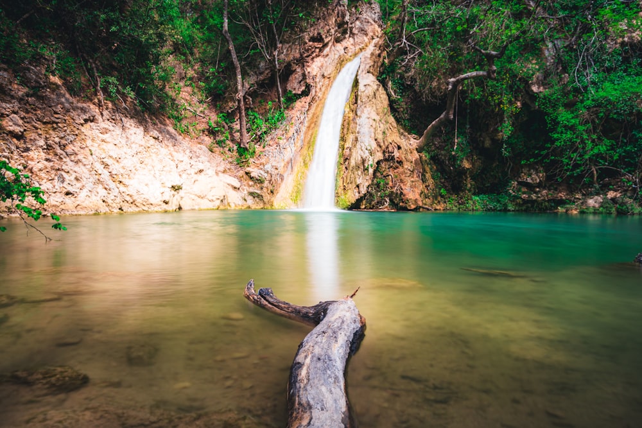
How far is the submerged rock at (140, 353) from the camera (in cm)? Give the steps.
Edge pixels: (125, 352), (158, 352)
True span ~ 19.1 cm
Span in pixels = 158 - 125 = 33 px
Focal length ~ 330 px
Depth = focal length * true span / span in pixels = 330 * 19.1 / 33 = 191.0 cm
